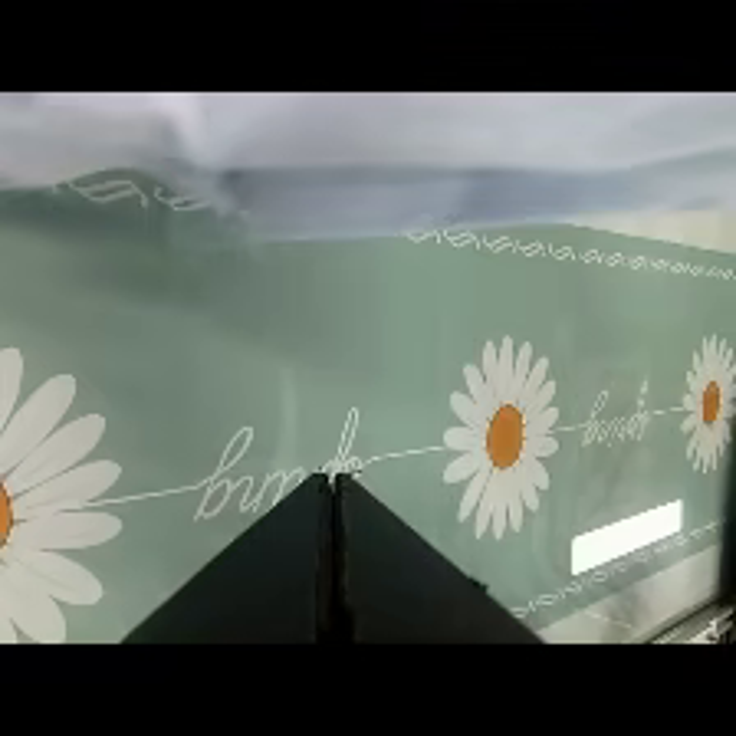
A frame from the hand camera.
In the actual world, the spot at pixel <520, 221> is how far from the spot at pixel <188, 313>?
241 millimetres
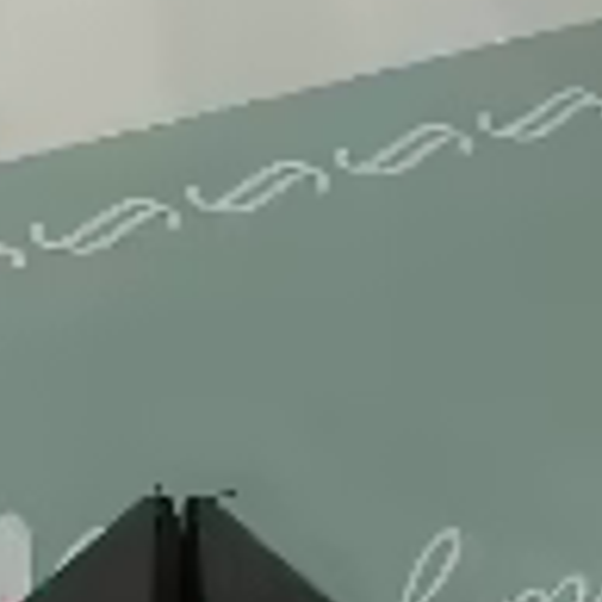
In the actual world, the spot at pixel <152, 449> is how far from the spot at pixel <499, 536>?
91 millimetres
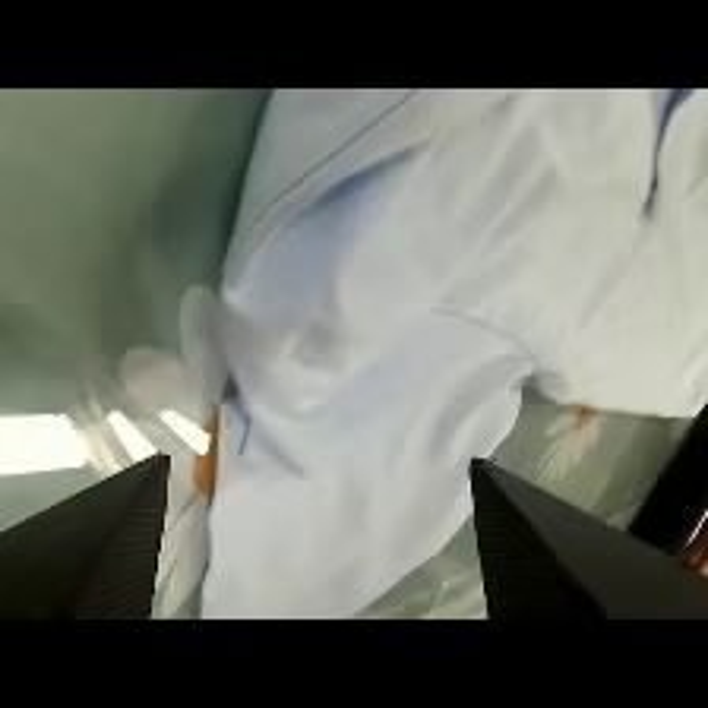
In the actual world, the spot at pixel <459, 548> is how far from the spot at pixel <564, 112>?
245 millimetres
